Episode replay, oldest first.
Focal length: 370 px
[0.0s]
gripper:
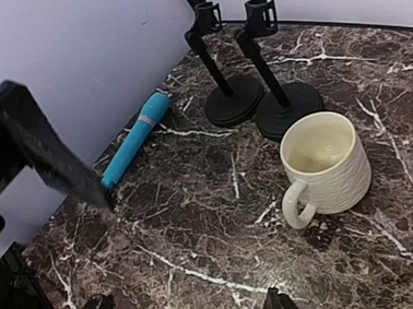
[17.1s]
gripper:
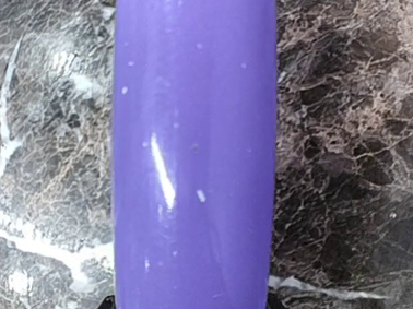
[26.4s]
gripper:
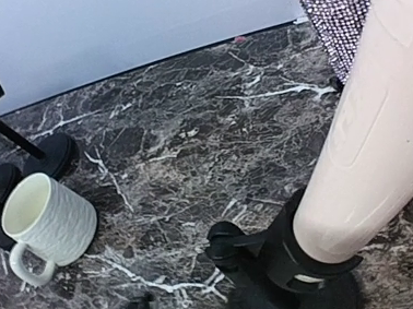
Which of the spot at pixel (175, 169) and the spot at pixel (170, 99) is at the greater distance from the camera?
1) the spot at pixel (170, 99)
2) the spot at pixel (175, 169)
1) the spot at pixel (170, 99)
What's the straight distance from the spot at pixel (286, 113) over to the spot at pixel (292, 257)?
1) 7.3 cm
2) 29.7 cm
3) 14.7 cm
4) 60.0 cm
2) 29.7 cm
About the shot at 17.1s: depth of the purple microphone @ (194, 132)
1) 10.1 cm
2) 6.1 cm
2) 6.1 cm
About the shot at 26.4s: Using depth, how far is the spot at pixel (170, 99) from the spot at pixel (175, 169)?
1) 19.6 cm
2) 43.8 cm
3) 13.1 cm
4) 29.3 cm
3) 13.1 cm
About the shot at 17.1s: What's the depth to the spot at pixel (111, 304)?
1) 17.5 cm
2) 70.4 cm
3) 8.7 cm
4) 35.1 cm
3) 8.7 cm
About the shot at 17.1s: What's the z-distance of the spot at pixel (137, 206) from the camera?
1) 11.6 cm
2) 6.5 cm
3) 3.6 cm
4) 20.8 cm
2) 6.5 cm
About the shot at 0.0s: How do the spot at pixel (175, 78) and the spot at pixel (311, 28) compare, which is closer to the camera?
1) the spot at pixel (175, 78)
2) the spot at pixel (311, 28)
2) the spot at pixel (311, 28)
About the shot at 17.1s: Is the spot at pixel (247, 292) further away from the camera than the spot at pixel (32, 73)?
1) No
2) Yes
1) No
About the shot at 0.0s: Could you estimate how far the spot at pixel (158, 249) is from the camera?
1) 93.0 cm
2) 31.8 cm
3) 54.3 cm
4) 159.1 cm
3) 54.3 cm
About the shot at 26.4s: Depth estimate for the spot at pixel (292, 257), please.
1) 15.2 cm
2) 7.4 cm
1) 15.2 cm
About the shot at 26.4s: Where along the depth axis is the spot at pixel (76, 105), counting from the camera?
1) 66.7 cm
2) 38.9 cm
1) 66.7 cm
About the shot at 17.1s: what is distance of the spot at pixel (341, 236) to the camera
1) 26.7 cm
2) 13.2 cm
2) 13.2 cm
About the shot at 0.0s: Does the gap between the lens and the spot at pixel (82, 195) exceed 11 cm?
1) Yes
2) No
1) Yes
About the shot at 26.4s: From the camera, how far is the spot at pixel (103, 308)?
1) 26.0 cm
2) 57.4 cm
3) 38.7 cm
3) 38.7 cm
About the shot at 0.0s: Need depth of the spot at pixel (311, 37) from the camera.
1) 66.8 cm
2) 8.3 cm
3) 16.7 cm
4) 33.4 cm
1) 66.8 cm
